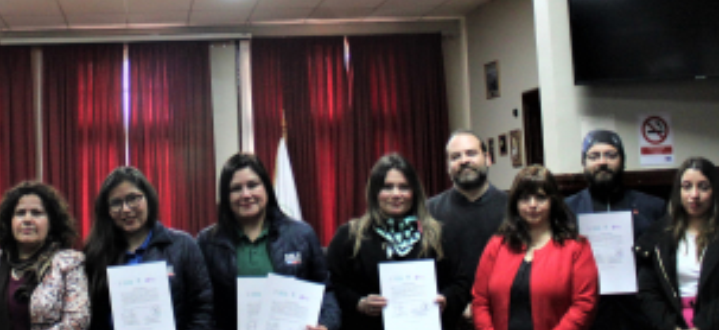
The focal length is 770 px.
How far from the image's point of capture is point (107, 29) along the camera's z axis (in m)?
7.75

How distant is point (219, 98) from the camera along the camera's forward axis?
316 inches

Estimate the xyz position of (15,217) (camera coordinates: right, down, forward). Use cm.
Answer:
(-116, 18, 244)

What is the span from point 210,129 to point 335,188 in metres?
1.45

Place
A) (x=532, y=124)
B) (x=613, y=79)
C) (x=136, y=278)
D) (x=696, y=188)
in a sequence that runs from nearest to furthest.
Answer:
(x=136, y=278), (x=696, y=188), (x=613, y=79), (x=532, y=124)

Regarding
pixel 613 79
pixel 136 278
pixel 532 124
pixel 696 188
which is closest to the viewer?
pixel 136 278

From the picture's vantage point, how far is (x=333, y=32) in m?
8.33

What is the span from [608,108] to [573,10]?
0.50m

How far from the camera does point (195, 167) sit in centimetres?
782

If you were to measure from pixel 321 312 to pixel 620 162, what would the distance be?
1.45 metres

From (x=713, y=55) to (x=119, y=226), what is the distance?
294cm

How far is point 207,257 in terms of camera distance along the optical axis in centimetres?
265

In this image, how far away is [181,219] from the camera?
25.4ft

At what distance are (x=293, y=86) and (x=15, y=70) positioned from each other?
292cm

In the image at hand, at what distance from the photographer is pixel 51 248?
248 centimetres

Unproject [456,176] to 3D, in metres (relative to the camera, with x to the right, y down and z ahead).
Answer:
(0.37, 0.05, 3.14)

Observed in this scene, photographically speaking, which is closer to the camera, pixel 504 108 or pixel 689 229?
pixel 689 229

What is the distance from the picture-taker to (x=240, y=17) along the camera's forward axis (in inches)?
306

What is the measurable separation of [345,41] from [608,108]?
466cm

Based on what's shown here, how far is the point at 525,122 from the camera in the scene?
23.9 feet

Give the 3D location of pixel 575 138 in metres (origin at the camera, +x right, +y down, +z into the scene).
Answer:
(1.02, -0.12, 3.96)

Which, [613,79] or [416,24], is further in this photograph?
[416,24]

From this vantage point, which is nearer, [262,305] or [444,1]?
[262,305]
